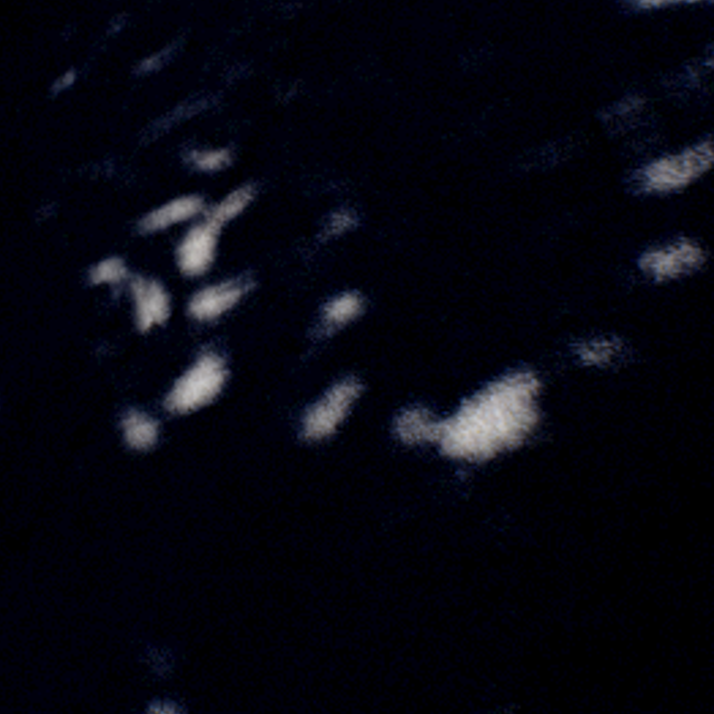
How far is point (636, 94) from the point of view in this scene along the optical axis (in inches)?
128

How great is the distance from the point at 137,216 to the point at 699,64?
2241mm

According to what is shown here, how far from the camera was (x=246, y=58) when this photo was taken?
12.4 feet

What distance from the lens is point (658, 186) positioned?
3.17 metres

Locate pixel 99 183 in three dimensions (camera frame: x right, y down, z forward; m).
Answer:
(-1.21, -0.81, 3.90)

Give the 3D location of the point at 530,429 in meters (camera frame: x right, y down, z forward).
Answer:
(0.53, 0.21, 3.16)

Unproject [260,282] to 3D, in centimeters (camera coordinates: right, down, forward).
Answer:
(-40, -31, 355)

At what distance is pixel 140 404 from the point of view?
361 cm

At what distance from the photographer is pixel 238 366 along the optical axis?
3513 millimetres

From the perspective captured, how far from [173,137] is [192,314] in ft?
2.82

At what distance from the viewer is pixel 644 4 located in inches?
130

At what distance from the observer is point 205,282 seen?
11.9 ft

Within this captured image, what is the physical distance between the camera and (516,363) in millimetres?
3207

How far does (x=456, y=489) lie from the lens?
10.5 ft
